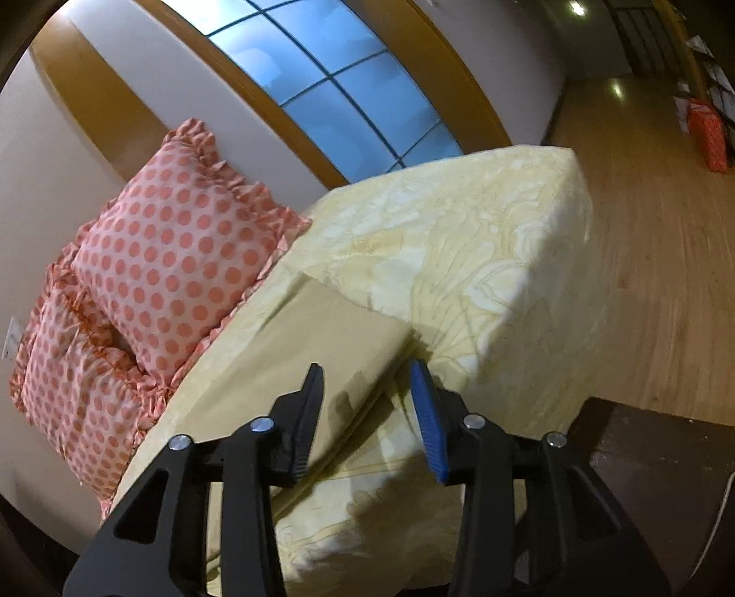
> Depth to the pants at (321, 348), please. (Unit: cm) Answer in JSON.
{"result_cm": 16.8}
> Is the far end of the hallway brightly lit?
No, the far end of the hallway looks rather dim, with just a small bright light showing.
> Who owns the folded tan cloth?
I can't tell from the photo who owns it.
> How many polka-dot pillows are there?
There are two polka-dot pillows.
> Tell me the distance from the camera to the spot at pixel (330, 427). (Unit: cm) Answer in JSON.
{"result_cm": 12.0}
